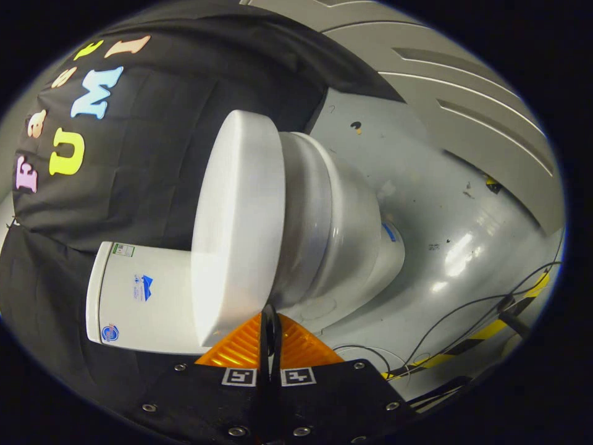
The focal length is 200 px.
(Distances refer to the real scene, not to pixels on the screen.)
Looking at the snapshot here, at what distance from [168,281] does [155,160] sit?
719 mm

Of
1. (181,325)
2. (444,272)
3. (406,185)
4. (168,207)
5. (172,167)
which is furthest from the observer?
(168,207)

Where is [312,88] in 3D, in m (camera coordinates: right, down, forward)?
(0.108, -0.785, 0.818)

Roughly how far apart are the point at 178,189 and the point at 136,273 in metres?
0.648

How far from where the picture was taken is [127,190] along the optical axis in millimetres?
773

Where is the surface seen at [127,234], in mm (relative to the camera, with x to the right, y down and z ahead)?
(-968, 69, 870)

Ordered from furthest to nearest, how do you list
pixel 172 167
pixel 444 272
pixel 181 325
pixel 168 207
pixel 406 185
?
pixel 168 207, pixel 172 167, pixel 181 325, pixel 406 185, pixel 444 272

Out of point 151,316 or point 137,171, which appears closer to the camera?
point 151,316

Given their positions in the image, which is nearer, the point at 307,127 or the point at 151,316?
the point at 151,316

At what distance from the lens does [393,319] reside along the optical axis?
0.246m

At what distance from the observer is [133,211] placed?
84.0 cm

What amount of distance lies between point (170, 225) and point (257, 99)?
90.3cm

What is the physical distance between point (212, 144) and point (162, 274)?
0.717 m

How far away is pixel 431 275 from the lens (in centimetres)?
22.7

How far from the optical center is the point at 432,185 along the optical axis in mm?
258

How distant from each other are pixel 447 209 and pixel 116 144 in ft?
4.037

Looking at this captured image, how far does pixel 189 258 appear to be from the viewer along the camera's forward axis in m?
0.522

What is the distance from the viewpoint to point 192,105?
2.256ft

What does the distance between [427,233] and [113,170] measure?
4.049 feet

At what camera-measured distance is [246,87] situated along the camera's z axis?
0.721 meters

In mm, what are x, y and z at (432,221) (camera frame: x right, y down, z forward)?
(200, -4, 249)

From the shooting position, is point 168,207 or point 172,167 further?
point 168,207

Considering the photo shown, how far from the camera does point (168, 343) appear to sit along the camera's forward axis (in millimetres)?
301
